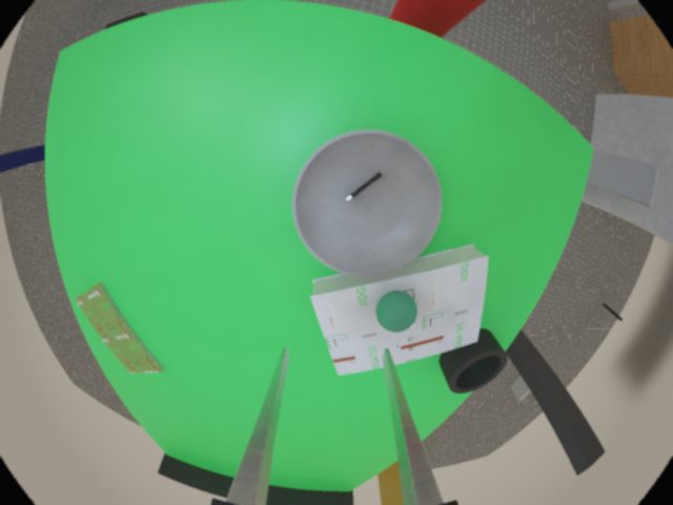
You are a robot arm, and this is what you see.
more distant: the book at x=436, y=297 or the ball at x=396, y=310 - the book
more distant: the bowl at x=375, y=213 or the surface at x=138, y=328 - the surface at x=138, y=328
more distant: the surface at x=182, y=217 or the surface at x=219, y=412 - the surface at x=219, y=412
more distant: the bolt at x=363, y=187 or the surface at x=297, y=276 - the surface at x=297, y=276
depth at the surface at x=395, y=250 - 23.9 cm
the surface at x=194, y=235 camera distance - 24.1 cm
